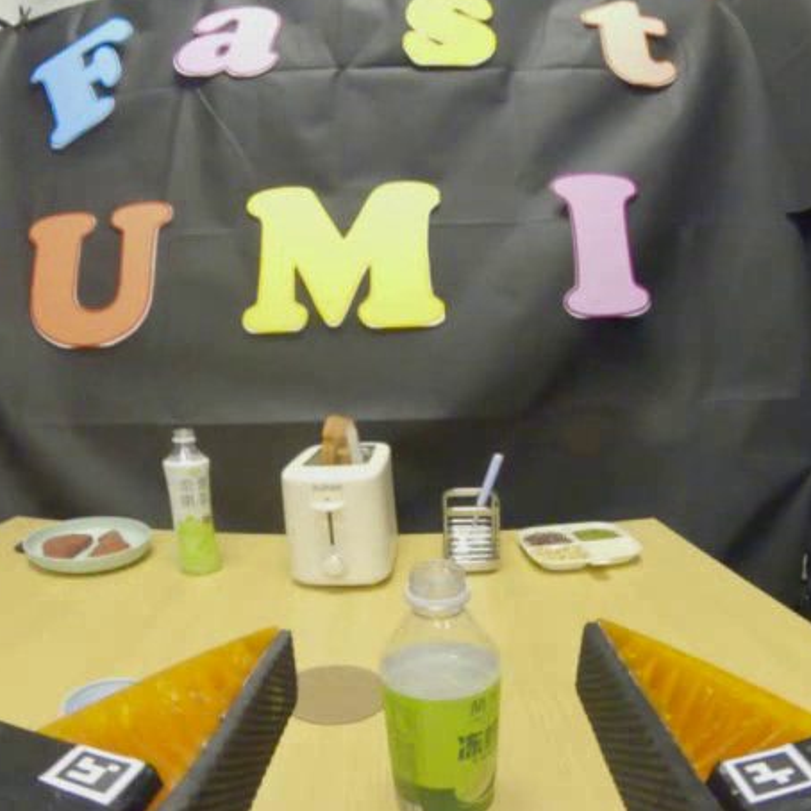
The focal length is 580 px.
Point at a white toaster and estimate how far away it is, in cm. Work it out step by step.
Pixel: (340, 513)
Edge pixels: (285, 517), (396, 513)
Size in the image = √((396 - 285)² + (517 - 513)²) = 111 px
Real size ≈ 12.8 cm
Distance from the camera = focal length · real size / size in the image = 580 · 12.8 / 111 = 66.9 cm
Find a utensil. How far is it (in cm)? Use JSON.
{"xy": [470, 527], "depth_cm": 70.7}
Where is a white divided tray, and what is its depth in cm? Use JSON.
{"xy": [579, 543], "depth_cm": 71.7}
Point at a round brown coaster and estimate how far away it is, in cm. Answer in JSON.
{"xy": [338, 695], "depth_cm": 40.0}
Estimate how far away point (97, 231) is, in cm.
89.2
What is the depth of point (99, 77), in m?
0.884
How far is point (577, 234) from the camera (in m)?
0.946
